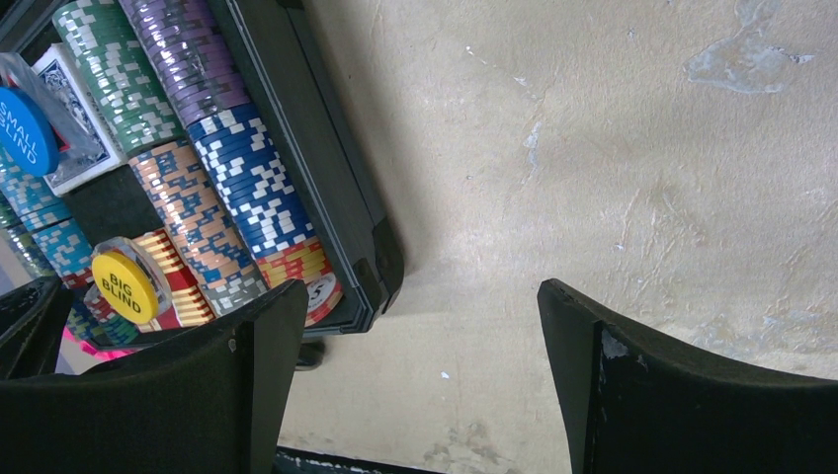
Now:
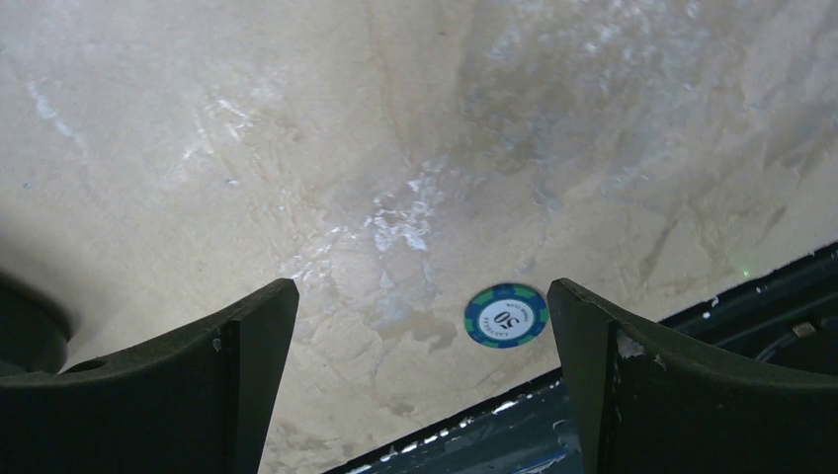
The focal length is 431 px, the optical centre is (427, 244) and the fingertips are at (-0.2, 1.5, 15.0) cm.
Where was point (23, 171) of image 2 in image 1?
[475, 168]
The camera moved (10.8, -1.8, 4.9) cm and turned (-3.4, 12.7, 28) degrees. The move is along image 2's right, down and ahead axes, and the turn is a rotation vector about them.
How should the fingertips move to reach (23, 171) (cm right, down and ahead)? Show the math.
Same point in image 1: (475, 168)
Lens distortion: small
Corrected for the turn = (475, 168) rotated by (3.4, -12.7, -28) degrees = (334, 151)
Parallax in x = 334 − 23 = 311 px
Pixels from centre = 334 − 427 = -93 px
Depth = (focal length × move right − pixels from centre × move ahead) / parallax = (431 × 10.8 − (-93) × 4.9) / 311 = (4654.8 − (-455.7)) / 311 = 5110.5 / 311 = 16.4 cm
Right of the camera ≈ -15.6 cm
Down from the camera ≈ -2.8 cm
Offset = (right, down, depth) − fingertips = (-15.6, -2.8, 16.4) − (-0.2, 1.5, 15.0) = (-15.4, -4.3, 1.4) cm
Would closing now pinch that exact spot? no
